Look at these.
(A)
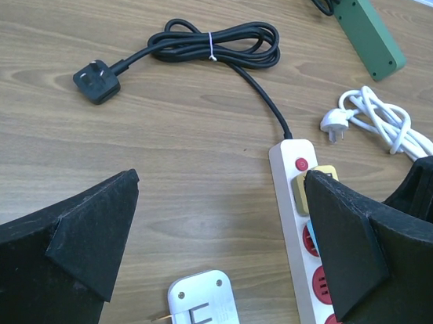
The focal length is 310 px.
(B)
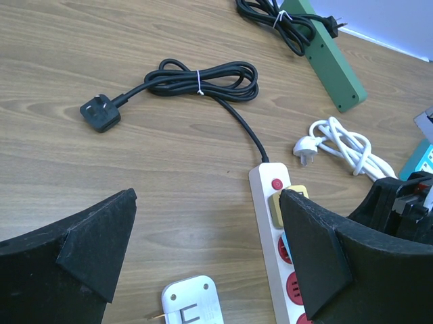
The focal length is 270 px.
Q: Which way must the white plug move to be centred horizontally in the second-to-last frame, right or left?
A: left
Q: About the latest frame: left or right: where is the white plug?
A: right
